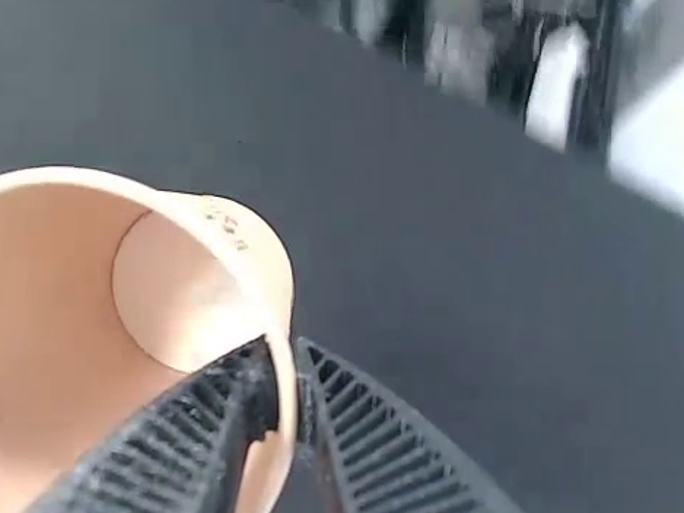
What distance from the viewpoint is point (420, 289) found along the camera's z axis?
415 millimetres

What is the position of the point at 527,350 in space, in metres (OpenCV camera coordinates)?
(0.116, 0.059, 0.421)

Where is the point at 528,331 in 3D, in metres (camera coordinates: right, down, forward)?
(0.118, 0.048, 0.425)

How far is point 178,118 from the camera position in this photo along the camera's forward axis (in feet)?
1.349

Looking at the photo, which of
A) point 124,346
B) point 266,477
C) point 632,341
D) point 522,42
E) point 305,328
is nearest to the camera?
point 266,477

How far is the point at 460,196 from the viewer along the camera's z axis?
445mm

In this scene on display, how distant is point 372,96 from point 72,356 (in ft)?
1.068

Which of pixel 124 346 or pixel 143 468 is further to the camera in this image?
pixel 124 346

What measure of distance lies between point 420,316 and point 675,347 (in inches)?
7.02

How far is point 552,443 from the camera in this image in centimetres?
40.5

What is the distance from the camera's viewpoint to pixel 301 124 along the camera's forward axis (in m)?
0.433

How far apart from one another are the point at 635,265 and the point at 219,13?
332 millimetres

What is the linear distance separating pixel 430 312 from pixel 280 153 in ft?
0.453

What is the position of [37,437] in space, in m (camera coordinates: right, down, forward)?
(-0.072, 0.043, 0.155)

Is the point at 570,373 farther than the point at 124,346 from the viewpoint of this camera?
Yes

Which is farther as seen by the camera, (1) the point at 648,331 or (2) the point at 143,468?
(1) the point at 648,331

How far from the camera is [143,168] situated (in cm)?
39.4

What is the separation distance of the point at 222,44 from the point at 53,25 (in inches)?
4.14

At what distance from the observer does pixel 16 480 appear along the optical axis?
143mm

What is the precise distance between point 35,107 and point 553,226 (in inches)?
13.37

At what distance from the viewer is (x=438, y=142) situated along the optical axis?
0.456 m

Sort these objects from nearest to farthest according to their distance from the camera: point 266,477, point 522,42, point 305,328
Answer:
point 266,477, point 305,328, point 522,42

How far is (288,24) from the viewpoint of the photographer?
0.458 metres
